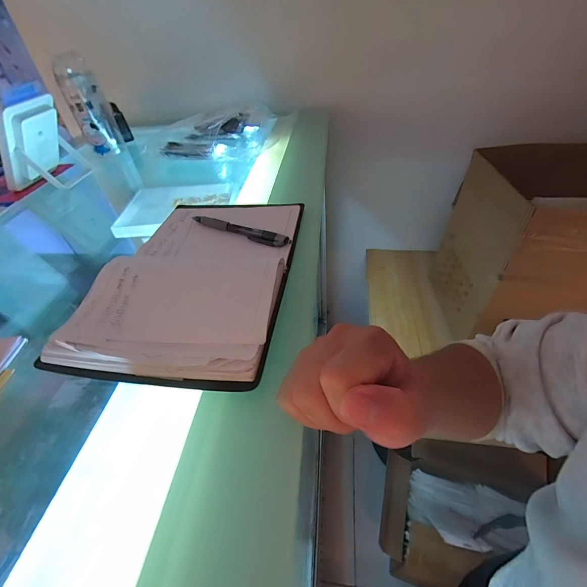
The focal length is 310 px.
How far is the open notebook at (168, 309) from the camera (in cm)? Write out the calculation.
Opposite edges: (35, 366), (303, 204)
Actual span across the view ~ 31.3 cm
Apparent span = sqrt((303 - 35)**2 + (366 - 204)**2) = 313 px
Depth = focal length * actual span / apparent span = 310 * 31.3 / 313 = 31.0 cm
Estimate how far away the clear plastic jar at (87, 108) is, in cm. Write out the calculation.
Opposite edges: (61, 52), (112, 153)
Actual span across the view ~ 21.3 cm
Apparent span = sqrt((112 - 61)**2 + (153 - 52)**2) = 113 px
Depth = focal length * actual span / apparent span = 310 * 21.3 / 113 = 58.4 cm
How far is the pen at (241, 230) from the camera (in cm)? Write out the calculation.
Opposite edges: (193, 219), (289, 242)
Actual span across the view ~ 11.2 cm
Apparent span = sqrt((289 - 193)**2 + (242 - 219)**2) = 99 px
Depth = focal length * actual span / apparent span = 310 * 11.2 / 99 = 35.1 cm
